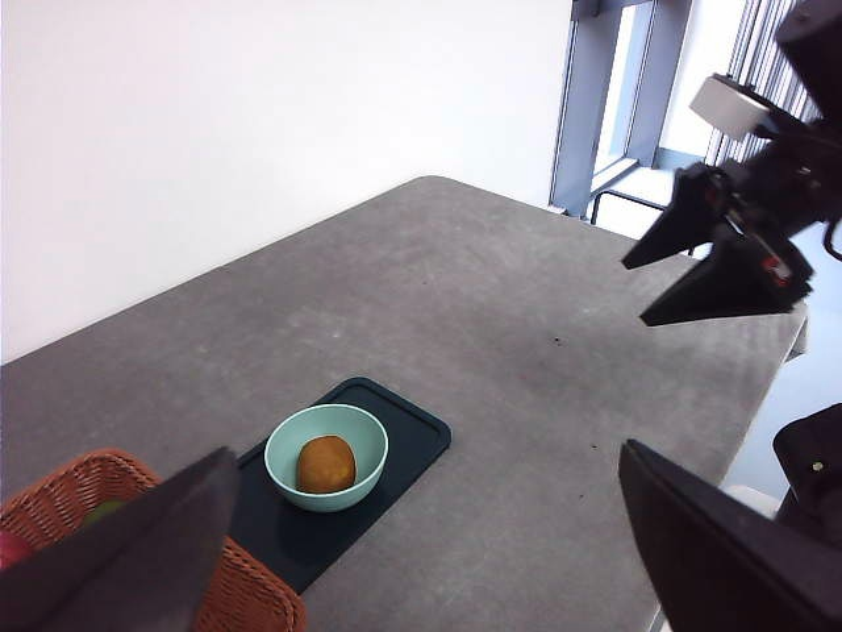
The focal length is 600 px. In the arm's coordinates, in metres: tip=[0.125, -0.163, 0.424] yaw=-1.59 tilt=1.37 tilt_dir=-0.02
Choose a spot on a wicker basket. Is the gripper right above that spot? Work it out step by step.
Wicker basket: at (246, 598)
Spot straight below the gripper: below the image
Offset right in the image ~ -0.153 m
Offset up in the image ~ 0.198 m
Image right, in the arm's axes = (cos(yaw), sin(yaw)) = (cos(-1.59), sin(-1.59)) = (-0.019, -1.000)
Image up, in the arm's axes = (-sin(yaw), cos(yaw)) = (1.000, -0.019)
Move = offset right * image right + offset up * image up = -0.153 * (-0.019, -1.000) + 0.198 * (1.000, -0.019) = (0.201, 0.149) m
Goal = tip + move = (0.125, -0.163) + (0.201, 0.149) = (0.326, -0.014) m
Length of the move = sqrt(0.201**2 + 0.149**2) = 0.250 m
Lined up (within 0.02 m)? 0.250 >= 0.02, so no
